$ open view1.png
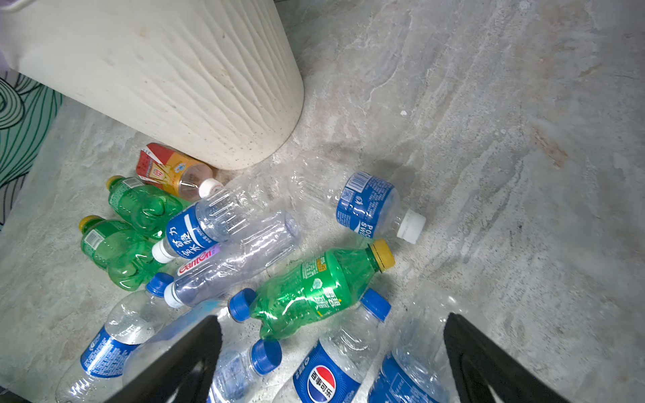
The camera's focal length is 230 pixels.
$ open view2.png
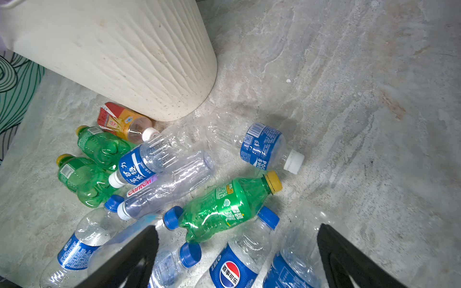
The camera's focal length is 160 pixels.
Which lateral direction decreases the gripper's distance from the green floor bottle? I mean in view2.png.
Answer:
Left.
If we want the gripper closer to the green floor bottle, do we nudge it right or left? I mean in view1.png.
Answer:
Left.
